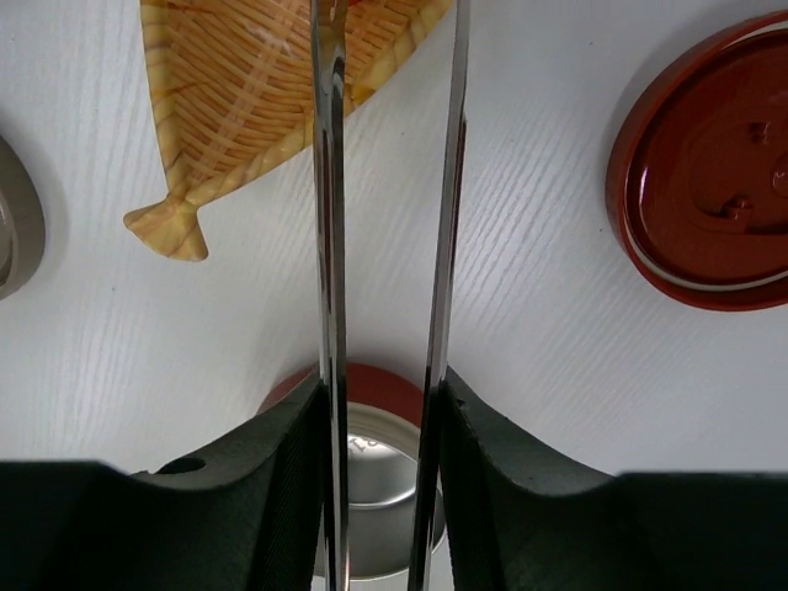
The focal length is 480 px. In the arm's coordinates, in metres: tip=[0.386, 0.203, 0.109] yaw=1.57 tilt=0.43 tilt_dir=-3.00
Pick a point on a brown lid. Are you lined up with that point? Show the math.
Brown lid: at (20, 206)
Spot straight below the gripper: (396, 260)
Offset right in the picture ≈ -0.175 m
Offset up in the picture ≈ 0.023 m
Picture right, in the arm's axes = (cos(yaw), sin(yaw)) = (cos(1.57), sin(1.57)) = (0.001, 1.000)
Picture up, in the arm's axes = (-sin(yaw), cos(yaw)) = (-1.000, 0.001)
Move = offset right × picture right + offset up × picture up = -0.175 × (0.001, 1.000) + 0.023 × (-1.000, 0.001) = (-0.023, -0.175) m
Target = tip + move = (0.386, 0.203) + (-0.023, -0.175) = (0.363, 0.028) m
Length of the move = √((-0.023)² + (-0.175)²) = 0.177 m
Lined up (within 0.02 m)? 0.177 ≥ 0.02, so no
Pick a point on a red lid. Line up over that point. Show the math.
Red lid: at (698, 160)
Spot straight below the gripper: (396, 260)
Offset right in the picture ≈ 0.122 m
Offset up in the picture ≈ 0.051 m
Picture right, in the arm's axes = (cos(yaw), sin(yaw)) = (cos(1.57), sin(1.57)) = (0.001, 1.000)
Picture up, in the arm's axes = (-sin(yaw), cos(yaw)) = (-1.000, 0.001)
Move = offset right × picture right + offset up × picture up = 0.122 × (0.001, 1.000) + 0.051 × (-1.000, 0.001) = (-0.051, 0.122) m
Target = tip + move = (0.386, 0.203) + (-0.051, 0.122) = (0.335, 0.325) m
Length of the move = √((-0.051)² + 0.122²) = 0.132 m
Lined up before moving (within 0.02 m)? 0.132 ≥ 0.02, so no
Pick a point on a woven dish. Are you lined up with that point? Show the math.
Woven dish: at (228, 62)
Spot straight below the gripper: (396, 260)
Offset right in the picture ≈ -0.063 m
Offset up in the picture ≈ 0.084 m
Picture right, in the arm's axes = (cos(yaw), sin(yaw)) = (cos(1.57), sin(1.57)) = (0.001, 1.000)
Picture up, in the arm's axes = (-sin(yaw), cos(yaw)) = (-1.000, 0.001)
Move = offset right × picture right + offset up × picture up = -0.063 × (0.001, 1.000) + 0.084 × (-1.000, 0.001) = (-0.084, -0.063) m
Target = tip + move = (0.386, 0.203) + (-0.084, -0.063) = (0.302, 0.140) m
Length of the move = √((-0.084)² + (-0.063)²) = 0.105 m
Lined up (within 0.02 m)? 0.105 ≥ 0.02, so no
